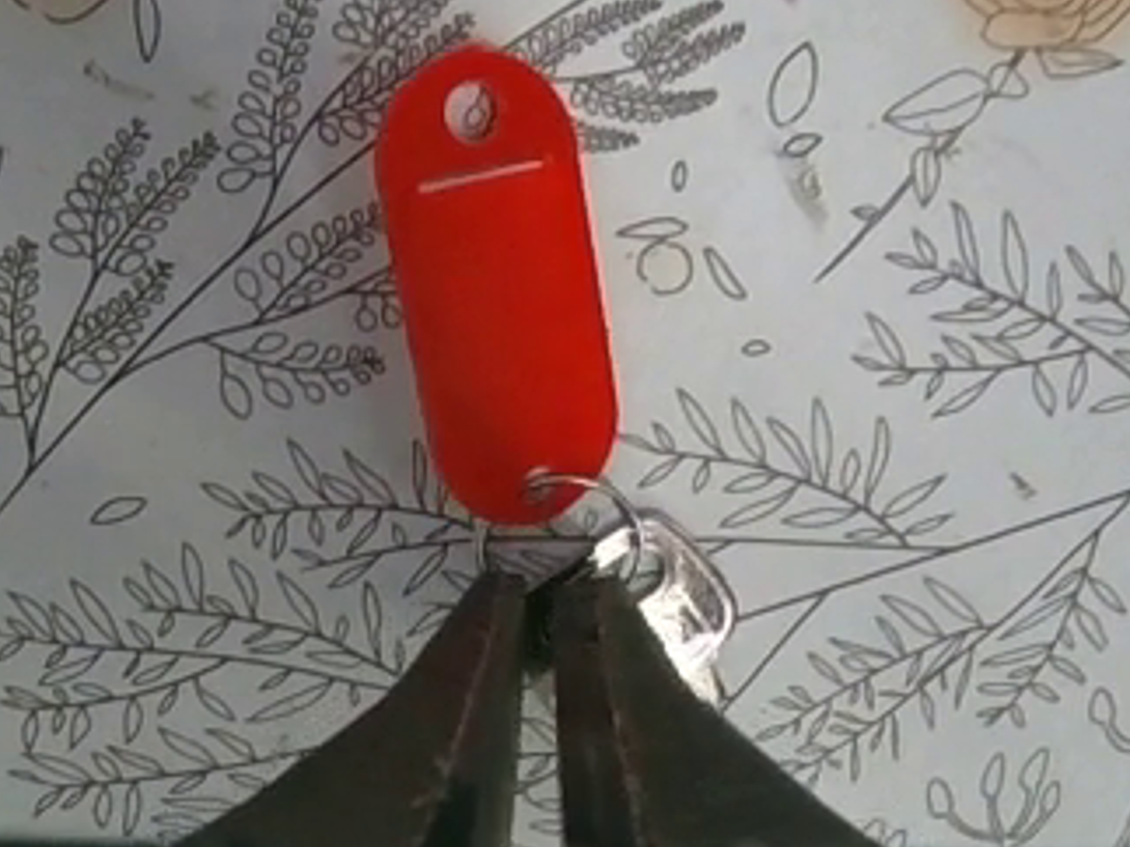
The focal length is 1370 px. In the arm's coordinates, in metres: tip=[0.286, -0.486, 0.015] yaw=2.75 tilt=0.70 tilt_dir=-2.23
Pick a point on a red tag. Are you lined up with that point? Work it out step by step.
Red tag: pixel (481, 187)
Going straight down, the gripper lands at: (523, 593)
Error right in the picture ≈ -0.005 m
Error up in the picture ≈ 0.046 m
Picture right, in the arm's axes = (cos(yaw), sin(yaw)) = (cos(2.75), sin(2.75)) = (-0.924, 0.382)
Picture up, in the arm's axes = (-sin(yaw), cos(yaw)) = (-0.382, -0.924)
Move = error right · picture right + error up · picture up = -0.005 · (-0.924, 0.382) + 0.046 · (-0.382, -0.924) = (-0.013, -0.044) m
New position = tip + move = (0.286, -0.486) + (-0.013, -0.044) = (0.273, -0.530) m
Distance to move = √((-0.013)² + (-0.044)²) = 0.046 m
Lined up (within 0.02 m)? 0.046 ≥ 0.02, so no
